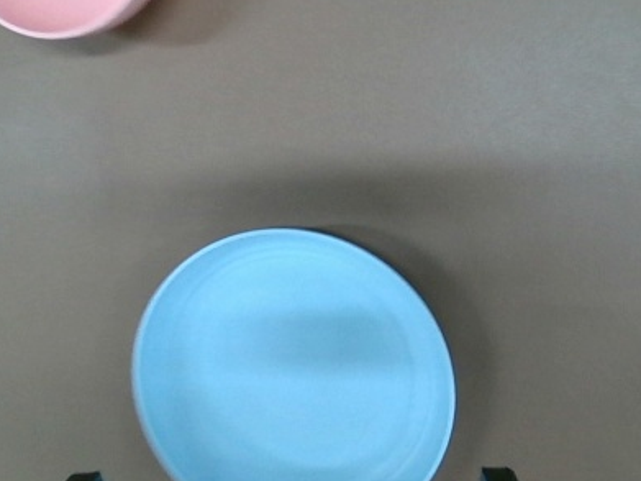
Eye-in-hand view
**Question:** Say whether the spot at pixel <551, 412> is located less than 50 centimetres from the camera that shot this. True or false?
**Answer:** True

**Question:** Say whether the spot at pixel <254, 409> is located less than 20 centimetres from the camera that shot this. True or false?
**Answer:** False

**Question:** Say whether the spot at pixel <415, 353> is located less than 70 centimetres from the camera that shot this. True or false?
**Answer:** True

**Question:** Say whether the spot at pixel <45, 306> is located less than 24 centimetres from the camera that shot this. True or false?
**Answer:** False

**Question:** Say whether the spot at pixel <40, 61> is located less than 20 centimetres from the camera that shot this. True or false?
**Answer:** False

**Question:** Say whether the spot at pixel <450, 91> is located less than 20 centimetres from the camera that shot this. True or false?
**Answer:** False

